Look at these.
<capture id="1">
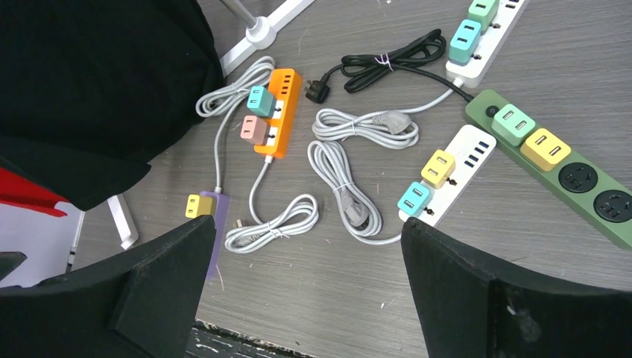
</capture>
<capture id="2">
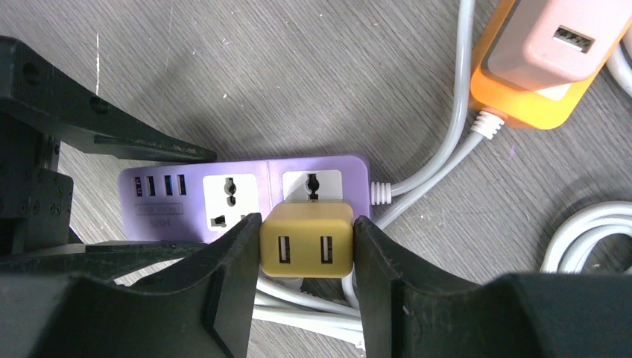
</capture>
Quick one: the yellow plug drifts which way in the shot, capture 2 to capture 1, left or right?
right
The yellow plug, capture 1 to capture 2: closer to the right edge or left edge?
left edge
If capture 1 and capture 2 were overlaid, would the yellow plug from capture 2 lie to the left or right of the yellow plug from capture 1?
left
